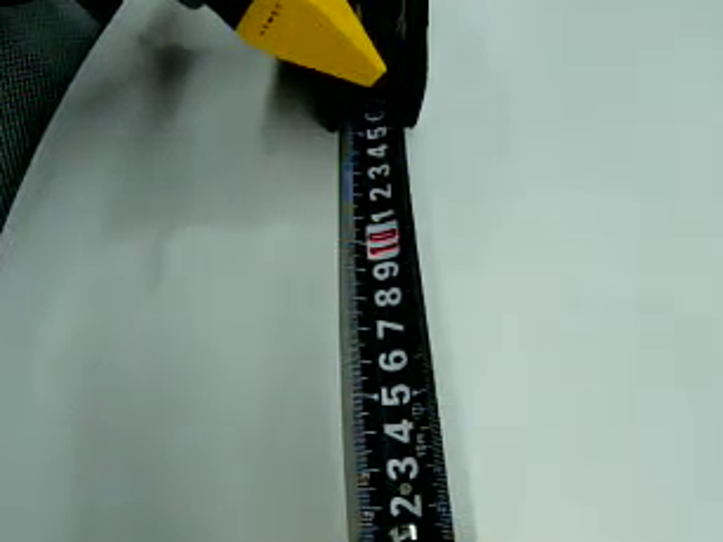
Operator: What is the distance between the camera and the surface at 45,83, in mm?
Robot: 259 mm
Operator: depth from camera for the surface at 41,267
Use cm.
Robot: 18 cm
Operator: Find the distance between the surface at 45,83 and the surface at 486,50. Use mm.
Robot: 266 mm
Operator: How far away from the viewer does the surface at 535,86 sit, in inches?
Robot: 8 in
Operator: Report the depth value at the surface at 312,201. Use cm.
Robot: 18 cm
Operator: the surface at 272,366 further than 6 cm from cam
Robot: yes
